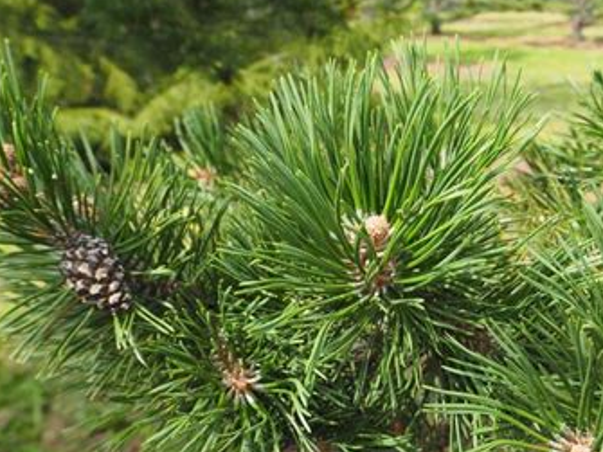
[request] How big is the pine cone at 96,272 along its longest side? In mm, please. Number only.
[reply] 42
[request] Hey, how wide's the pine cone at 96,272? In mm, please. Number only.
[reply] 26
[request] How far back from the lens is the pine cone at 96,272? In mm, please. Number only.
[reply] 467
